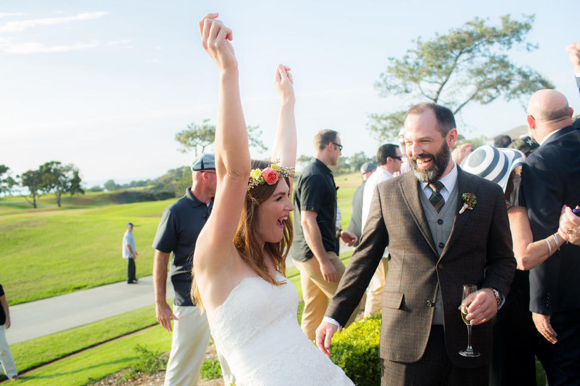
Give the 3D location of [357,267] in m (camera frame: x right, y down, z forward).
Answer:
(0.51, 0.56, 3.08)

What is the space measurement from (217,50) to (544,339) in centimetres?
345

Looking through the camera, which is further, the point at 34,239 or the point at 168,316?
the point at 34,239

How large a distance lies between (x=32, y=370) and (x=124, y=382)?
8.83 ft

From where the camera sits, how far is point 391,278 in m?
2.93

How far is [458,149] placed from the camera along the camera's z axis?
5129 millimetres

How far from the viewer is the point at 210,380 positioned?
5.39 metres

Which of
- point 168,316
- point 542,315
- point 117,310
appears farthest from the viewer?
point 117,310

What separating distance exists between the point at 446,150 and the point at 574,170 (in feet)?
3.83

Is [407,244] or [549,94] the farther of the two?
[549,94]

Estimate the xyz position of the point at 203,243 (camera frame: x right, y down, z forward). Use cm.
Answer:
(-42, 25, 200)

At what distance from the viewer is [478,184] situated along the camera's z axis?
2.88 m

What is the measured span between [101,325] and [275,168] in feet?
30.5

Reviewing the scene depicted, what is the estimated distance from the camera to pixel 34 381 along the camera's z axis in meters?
6.44

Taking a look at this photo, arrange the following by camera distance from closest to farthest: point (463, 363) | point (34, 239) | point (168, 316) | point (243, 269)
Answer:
point (243, 269) → point (463, 363) → point (168, 316) → point (34, 239)

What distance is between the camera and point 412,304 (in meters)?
2.78

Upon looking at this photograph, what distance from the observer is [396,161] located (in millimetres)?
7262

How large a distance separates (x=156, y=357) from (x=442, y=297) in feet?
15.6

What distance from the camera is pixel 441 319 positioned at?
2.72 metres

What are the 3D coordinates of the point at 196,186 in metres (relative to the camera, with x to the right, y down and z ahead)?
(-1.20, -0.09, 5.24)

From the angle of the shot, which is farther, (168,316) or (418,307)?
(168,316)

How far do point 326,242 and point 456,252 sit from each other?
302 cm

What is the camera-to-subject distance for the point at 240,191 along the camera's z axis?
73.5 inches
